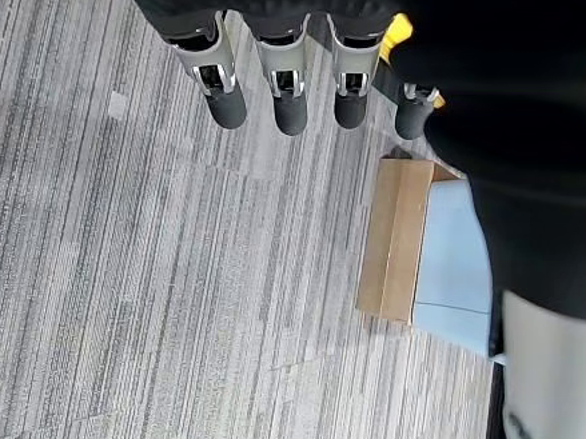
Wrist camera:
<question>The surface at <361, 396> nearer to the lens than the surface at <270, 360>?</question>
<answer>No.</answer>
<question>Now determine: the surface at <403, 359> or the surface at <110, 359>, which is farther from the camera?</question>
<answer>Looks like the surface at <403, 359>.</answer>
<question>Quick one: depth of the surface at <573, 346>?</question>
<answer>Its depth is about 6.8 cm.</answer>
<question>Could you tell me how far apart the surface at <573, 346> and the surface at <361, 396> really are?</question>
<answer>Approximately 109.6 cm.</answer>
